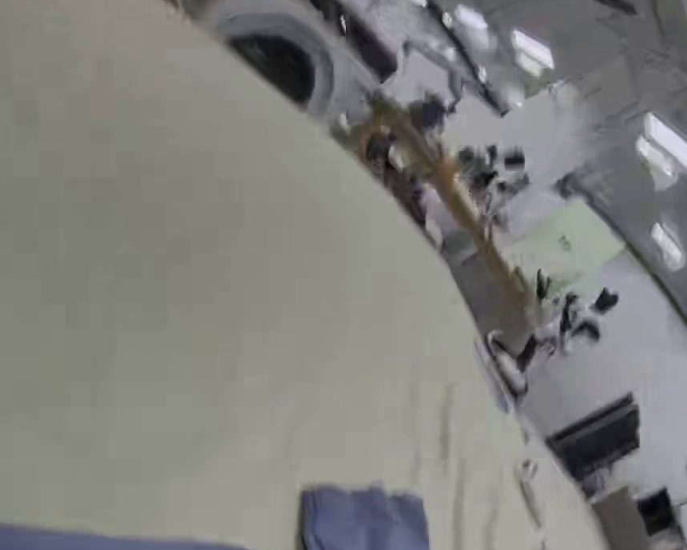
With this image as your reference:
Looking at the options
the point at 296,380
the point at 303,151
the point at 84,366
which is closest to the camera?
the point at 84,366

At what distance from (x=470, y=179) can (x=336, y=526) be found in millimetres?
4706

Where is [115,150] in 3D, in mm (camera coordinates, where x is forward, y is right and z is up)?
(321, -170, 105)

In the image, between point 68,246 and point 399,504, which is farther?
point 399,504

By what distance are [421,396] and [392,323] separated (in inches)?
4.55

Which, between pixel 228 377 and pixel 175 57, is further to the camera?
pixel 175 57

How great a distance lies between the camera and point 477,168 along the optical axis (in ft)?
15.43

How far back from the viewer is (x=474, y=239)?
2123mm

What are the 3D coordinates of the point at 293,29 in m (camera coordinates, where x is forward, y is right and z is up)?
(1.349, -0.143, 0.796)

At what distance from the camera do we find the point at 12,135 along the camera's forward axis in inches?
9.20

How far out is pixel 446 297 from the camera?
115.5 cm

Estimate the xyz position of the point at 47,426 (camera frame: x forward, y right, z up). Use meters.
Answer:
(0.154, -0.122, -0.055)

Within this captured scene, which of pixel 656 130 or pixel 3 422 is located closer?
pixel 3 422

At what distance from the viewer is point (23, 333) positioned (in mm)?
170

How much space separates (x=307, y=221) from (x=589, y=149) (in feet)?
25.20

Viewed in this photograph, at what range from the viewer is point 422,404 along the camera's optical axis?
0.54 meters

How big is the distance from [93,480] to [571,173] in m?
8.10

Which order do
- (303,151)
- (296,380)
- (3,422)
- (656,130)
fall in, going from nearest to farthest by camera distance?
(3,422), (296,380), (303,151), (656,130)

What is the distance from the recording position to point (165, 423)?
0.21m

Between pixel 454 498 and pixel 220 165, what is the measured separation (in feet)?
1.46

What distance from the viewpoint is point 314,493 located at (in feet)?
0.87

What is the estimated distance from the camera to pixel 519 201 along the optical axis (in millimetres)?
7184

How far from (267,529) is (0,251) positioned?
20.4cm
